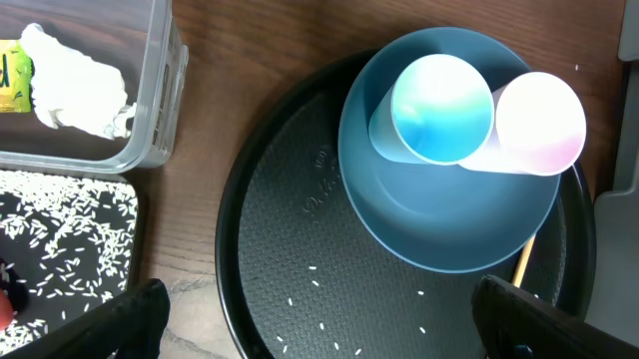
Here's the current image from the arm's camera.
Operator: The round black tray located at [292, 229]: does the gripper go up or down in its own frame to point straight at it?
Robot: Down.
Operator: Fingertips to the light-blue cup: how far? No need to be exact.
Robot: Approximately 212 mm.
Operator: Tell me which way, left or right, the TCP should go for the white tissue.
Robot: Left.
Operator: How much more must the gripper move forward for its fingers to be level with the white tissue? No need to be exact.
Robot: Approximately 166 mm.
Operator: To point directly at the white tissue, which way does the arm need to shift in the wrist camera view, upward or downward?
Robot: Up.
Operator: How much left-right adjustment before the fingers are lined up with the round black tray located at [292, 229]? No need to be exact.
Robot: Left 26 mm.
